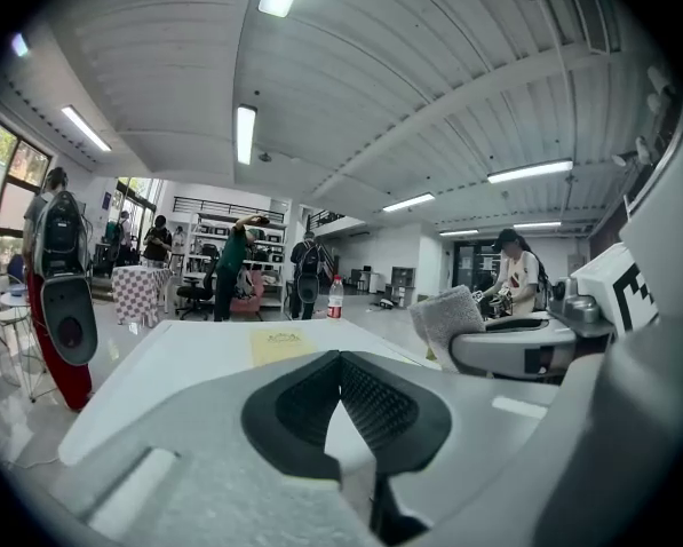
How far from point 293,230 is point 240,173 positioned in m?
1.818

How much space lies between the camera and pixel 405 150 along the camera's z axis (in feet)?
7.357

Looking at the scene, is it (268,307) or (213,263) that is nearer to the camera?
(213,263)

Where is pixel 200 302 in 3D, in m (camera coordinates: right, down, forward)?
(-2.615, 0.569, 2.670)

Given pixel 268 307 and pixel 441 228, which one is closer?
pixel 268 307

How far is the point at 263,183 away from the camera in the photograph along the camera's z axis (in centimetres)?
366.7

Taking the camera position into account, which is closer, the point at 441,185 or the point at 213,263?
the point at 213,263

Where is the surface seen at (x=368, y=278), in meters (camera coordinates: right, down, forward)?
(0.991, 0.188, 6.188)

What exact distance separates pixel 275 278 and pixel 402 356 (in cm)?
342.6

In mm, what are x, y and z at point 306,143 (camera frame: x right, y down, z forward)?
(-553, -2048, 2289)

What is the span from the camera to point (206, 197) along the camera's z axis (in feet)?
20.767

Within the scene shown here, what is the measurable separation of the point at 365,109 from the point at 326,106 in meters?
0.469

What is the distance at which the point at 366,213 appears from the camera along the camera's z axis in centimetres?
519.1

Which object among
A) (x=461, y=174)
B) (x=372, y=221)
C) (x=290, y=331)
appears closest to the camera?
(x=290, y=331)

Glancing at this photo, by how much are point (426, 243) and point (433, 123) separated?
4309mm

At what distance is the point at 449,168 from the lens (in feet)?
8.115

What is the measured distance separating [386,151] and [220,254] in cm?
351.0

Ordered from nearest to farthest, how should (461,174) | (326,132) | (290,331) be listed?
1. (290,331)
2. (326,132)
3. (461,174)

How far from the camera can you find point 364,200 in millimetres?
4359

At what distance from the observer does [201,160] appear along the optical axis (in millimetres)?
2458

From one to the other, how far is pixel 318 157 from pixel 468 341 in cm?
332.7

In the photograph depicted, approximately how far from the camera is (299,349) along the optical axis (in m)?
0.428

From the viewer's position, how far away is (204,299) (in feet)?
8.164
